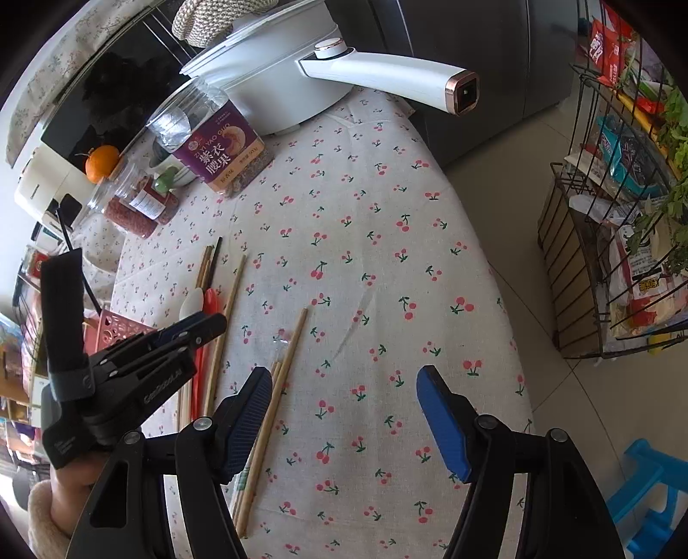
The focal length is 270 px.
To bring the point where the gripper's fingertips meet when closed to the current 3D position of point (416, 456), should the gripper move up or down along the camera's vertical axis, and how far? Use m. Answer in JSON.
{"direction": "down", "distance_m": 0.069}

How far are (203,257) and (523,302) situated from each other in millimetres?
548

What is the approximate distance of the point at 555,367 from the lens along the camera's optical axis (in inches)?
14.93

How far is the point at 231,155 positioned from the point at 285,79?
119mm

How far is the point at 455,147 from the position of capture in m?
0.512

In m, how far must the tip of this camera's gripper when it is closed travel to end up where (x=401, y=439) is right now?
0.078

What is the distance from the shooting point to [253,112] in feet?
0.877

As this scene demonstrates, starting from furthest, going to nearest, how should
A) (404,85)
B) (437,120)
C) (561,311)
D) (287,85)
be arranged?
(437,120) → (561,311) → (287,85) → (404,85)

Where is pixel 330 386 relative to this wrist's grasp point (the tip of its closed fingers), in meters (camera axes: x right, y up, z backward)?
(-0.013, -0.027, -0.066)

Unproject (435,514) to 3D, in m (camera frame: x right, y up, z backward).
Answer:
(0.063, -0.148, -0.134)

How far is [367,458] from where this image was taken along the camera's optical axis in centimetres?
16.6

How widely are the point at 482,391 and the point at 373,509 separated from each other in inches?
4.55

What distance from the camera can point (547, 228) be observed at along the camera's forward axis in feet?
1.191

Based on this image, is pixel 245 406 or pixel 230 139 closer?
pixel 245 406

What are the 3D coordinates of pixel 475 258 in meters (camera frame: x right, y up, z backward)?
(0.101, 0.034, -0.187)

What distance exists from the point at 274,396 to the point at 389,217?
182 millimetres

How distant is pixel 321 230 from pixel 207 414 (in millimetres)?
214

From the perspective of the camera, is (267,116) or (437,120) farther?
(437,120)

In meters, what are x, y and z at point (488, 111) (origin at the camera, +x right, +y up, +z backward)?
(0.341, 0.457, -0.443)

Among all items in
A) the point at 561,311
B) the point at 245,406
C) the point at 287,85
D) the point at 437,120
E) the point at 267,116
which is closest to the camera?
the point at 245,406

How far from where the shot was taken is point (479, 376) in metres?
0.160

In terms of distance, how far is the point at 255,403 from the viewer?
94mm

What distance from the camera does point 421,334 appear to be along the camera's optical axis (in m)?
0.184

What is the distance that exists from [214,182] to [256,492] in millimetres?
344

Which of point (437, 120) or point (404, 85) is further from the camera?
point (437, 120)

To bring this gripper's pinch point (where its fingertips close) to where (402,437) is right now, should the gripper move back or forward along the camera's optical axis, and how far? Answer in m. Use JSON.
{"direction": "forward", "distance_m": 0.035}

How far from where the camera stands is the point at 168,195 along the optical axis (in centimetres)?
34.0
